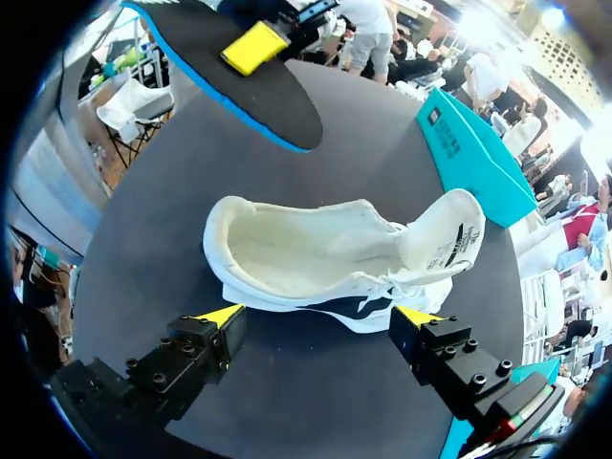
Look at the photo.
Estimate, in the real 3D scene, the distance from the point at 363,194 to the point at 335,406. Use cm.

30.5cm

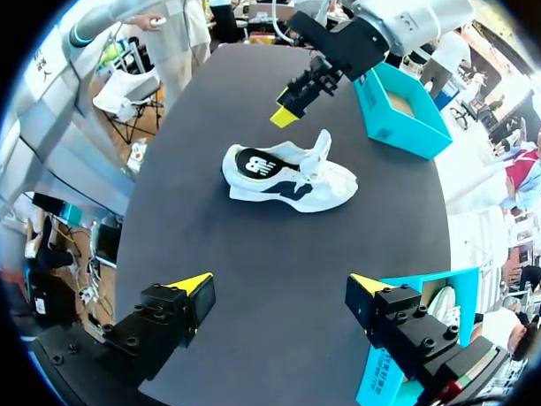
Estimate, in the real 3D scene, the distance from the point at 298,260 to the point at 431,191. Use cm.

51.5cm

